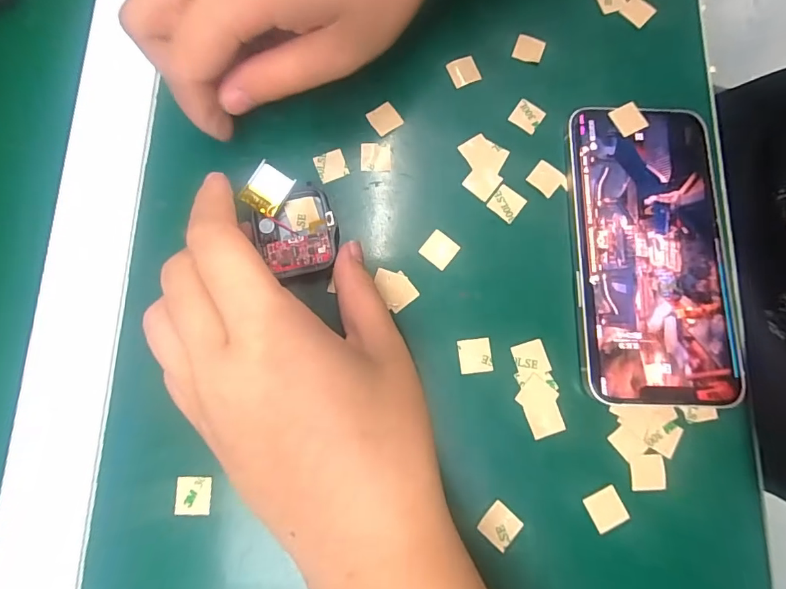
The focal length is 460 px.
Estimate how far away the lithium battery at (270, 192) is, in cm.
21.4
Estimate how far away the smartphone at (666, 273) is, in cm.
22.2
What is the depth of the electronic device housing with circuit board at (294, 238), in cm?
21.9
